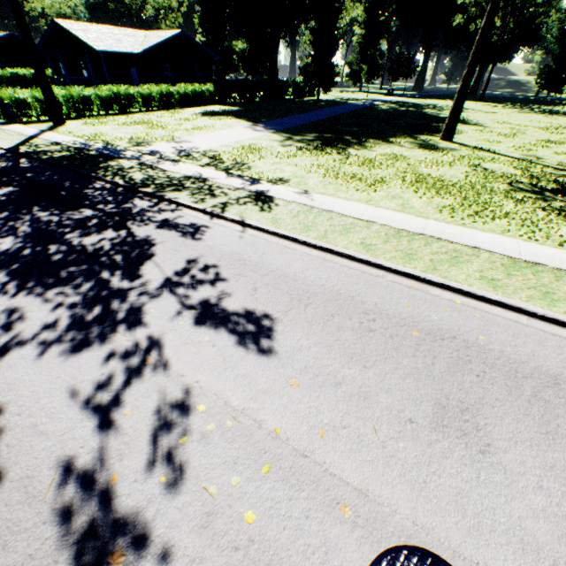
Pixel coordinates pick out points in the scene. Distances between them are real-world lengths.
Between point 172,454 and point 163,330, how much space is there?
6.70 ft

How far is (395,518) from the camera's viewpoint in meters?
2.83

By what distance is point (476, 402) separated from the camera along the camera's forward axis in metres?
3.86

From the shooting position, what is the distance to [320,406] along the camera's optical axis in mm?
3750

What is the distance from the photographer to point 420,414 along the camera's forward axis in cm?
370

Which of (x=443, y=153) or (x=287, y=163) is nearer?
(x=287, y=163)

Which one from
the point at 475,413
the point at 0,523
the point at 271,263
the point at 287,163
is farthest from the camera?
the point at 287,163

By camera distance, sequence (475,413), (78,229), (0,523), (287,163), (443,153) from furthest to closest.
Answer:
(443,153) → (287,163) → (78,229) → (475,413) → (0,523)

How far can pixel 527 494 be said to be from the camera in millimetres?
3023

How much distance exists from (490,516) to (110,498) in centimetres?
386

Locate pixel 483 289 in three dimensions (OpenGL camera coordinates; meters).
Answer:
(4.07, -0.13, -5.75)

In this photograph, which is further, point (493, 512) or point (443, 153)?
point (443, 153)

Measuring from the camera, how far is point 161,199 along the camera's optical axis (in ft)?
30.7

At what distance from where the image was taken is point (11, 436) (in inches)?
131

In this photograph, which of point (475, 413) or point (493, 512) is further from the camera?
point (475, 413)

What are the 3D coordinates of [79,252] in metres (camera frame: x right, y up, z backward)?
(-4.76, 0.71, -6.60)

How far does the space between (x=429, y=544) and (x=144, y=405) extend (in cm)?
346

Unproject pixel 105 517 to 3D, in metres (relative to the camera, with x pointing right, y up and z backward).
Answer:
(-1.73, -2.29, -2.77)

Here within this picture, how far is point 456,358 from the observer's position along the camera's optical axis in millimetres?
4457

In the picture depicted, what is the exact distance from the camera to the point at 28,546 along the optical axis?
2590 mm

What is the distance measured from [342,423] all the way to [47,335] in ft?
15.6

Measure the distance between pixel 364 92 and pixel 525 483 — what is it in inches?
3017

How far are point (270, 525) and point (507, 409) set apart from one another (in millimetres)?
3361
